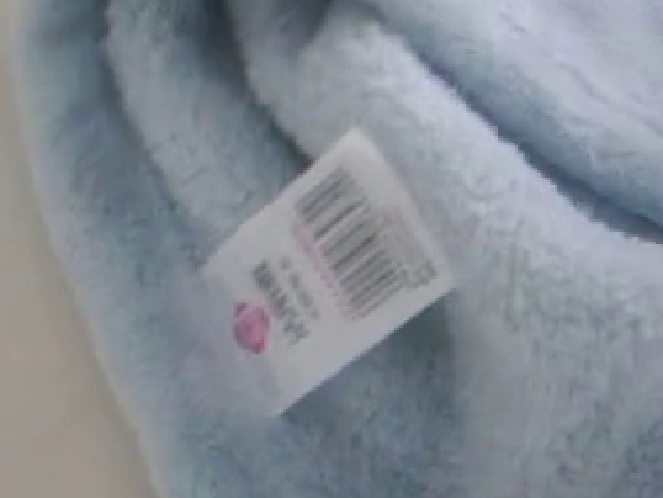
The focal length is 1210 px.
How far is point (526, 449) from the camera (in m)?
0.194
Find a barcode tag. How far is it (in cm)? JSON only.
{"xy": [324, 272], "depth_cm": 21.0}
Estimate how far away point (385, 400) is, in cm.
20.7
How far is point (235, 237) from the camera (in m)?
0.211
